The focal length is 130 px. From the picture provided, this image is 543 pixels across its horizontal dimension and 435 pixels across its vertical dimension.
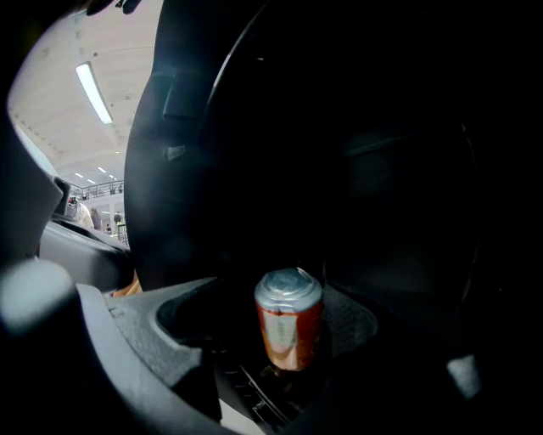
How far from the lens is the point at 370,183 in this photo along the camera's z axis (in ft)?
0.615

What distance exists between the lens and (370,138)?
171 mm

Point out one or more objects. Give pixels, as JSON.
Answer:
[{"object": "orange drink can", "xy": [290, 328]}]

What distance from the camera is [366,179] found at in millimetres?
191

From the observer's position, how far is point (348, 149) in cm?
20.5
